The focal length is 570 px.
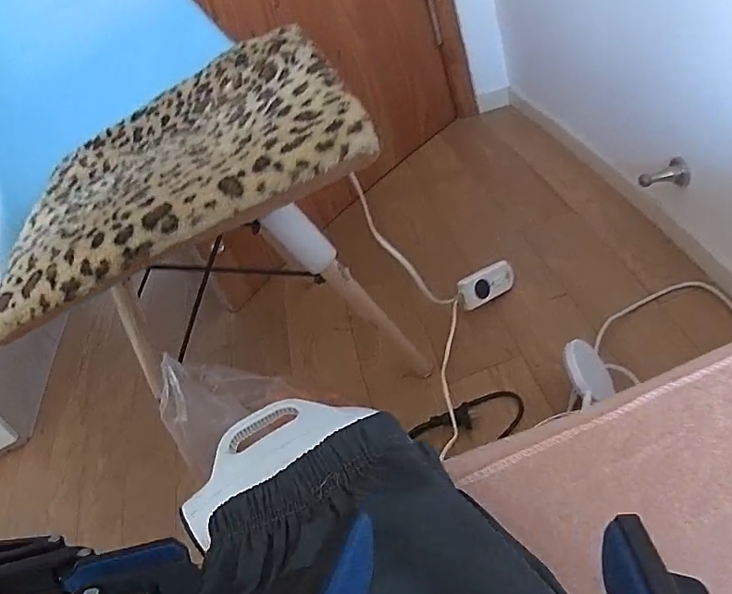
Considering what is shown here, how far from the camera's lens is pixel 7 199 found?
64.3cm

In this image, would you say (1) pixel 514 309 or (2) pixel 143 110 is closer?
(2) pixel 143 110

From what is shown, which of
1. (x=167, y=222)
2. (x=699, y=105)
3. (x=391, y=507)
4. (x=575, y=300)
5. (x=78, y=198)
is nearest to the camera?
(x=391, y=507)

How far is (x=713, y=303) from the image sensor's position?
69.5cm

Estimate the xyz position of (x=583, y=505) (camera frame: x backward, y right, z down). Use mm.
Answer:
(-221, 91, 89)

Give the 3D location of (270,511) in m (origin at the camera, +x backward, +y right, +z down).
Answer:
(-0.250, -0.047, 0.097)

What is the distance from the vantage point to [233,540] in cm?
23.9

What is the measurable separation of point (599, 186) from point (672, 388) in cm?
82.9

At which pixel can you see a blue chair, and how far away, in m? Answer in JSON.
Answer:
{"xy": [77, 37], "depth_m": 0.677}

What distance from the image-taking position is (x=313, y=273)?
0.69 meters

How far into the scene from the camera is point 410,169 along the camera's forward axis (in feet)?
4.17

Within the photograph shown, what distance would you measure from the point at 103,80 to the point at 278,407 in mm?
527

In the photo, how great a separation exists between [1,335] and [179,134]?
0.26 meters

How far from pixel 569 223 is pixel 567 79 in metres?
0.33

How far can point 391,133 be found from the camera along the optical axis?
4.291 ft

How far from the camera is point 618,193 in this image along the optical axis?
3.120 ft

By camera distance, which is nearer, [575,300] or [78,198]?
[78,198]

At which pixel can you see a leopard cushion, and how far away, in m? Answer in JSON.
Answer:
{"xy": [187, 176], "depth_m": 0.442}

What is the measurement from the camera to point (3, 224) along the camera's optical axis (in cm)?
62.0
